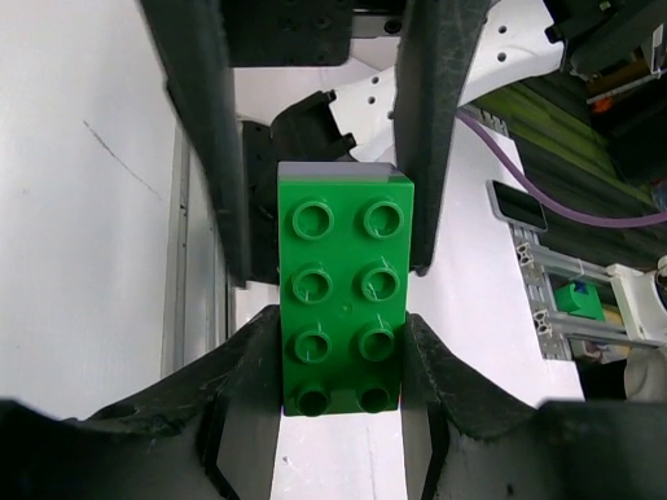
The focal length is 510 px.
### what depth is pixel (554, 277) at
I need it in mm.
around 889 millimetres

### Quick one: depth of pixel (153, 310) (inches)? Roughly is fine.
around 18 inches

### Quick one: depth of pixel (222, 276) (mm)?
around 518 millimetres

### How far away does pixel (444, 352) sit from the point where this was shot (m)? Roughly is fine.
around 0.11 metres

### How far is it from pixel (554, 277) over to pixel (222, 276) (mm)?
around 631 millimetres

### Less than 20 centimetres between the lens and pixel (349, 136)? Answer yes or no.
no

